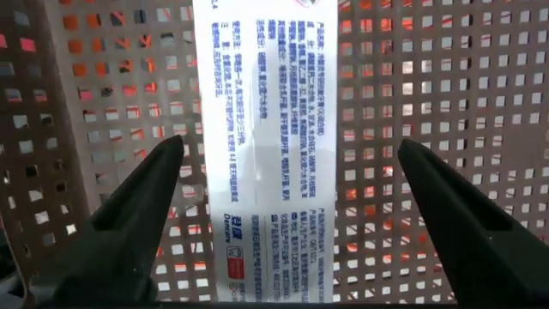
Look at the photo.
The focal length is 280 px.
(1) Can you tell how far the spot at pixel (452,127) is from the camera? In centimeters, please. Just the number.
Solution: 16.4
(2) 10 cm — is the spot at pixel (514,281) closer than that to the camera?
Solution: yes
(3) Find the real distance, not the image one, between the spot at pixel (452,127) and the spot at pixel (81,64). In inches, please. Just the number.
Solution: 8.0
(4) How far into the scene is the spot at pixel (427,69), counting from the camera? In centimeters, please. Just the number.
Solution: 15.5
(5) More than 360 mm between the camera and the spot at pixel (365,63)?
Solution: no
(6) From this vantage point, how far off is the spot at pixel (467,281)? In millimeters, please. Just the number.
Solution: 85
